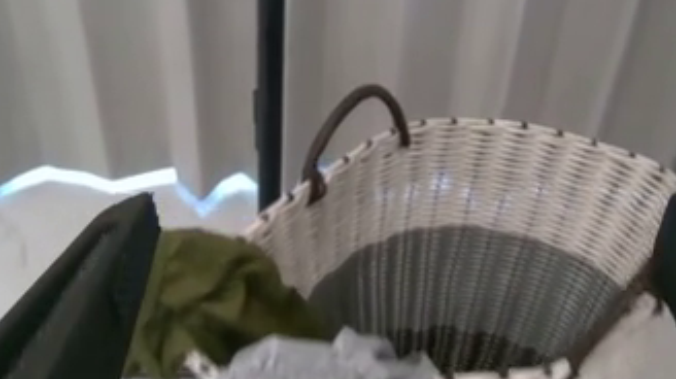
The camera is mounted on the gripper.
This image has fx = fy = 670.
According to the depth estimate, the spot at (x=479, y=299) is 85 cm from the camera.
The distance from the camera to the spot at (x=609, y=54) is 127 cm.
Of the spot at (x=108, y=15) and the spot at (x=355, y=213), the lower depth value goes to the spot at (x=355, y=213).
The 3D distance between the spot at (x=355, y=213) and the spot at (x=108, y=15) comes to 75 cm.
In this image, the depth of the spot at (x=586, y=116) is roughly 135 cm.
